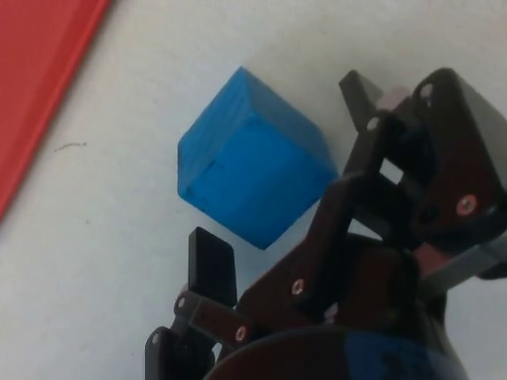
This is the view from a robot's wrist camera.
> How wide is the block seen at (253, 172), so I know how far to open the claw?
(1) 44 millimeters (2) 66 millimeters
2
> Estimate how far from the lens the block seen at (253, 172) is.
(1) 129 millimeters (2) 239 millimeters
2
